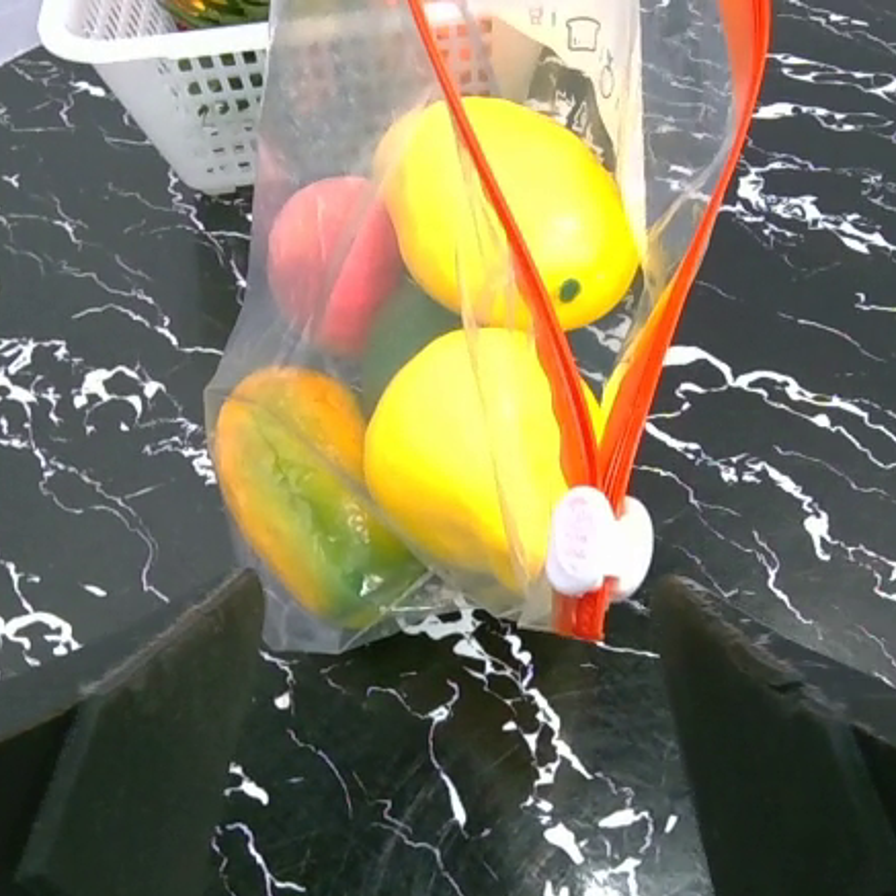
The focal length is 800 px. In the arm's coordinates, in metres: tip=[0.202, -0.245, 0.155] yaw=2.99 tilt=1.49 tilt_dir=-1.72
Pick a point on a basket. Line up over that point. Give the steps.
Basket: at (160, 70)
Spot straight below the gripper: (483, 813)
Error right in the image ≈ -0.148 m
Error up in the image ≈ 0.309 m
Image right, in the arm's axes = (cos(yaw), sin(yaw)) = (cos(2.99), sin(2.99)) = (-0.989, 0.151)
Image up, in the arm's axes = (-sin(yaw), cos(yaw)) = (-0.151, -0.989)
Move = error right × image right + error up × image up = -0.148 × (-0.989, 0.151) + 0.309 × (-0.151, -0.989) = (0.100, -0.328) m
Goal = tip + move = (0.202, -0.245) + (0.100, -0.328) = (0.302, -0.573) m
Length of the move = √(0.100² + (-0.328)²) = 0.343 m
Already lined up (within 0.02 m)? 0.343 ≥ 0.02, so no
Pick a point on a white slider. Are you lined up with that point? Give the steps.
White slider: at (599, 542)
Spot straight below the gripper: (483, 813)
Error right in the image ≈ 0.023 m
Error up in the image ≈ -0.010 m, after correcting for the viewing angle (in raw pixels, the point is above the landing spot)
Image right, in the arm's axes = (cos(yaw), sin(yaw)) = (cos(2.99), sin(2.99)) = (-0.989, 0.151)
Image up, in the arm's axes = (-sin(yaw), cos(yaw)) = (-0.151, -0.989)
Move = error right × image right + error up × image up = 0.023 × (-0.989, 0.151) + (-0.010) × (-0.151, -0.989) = (-0.021, 0.013) m
Goal = tip + move = (0.202, -0.245) + (-0.021, 0.013) = (0.181, -0.232) m
Length of the move = √((-0.021)² + 0.013²) = 0.025 m
Lined up (within 0.02 m)? 0.025 ≥ 0.02, so no
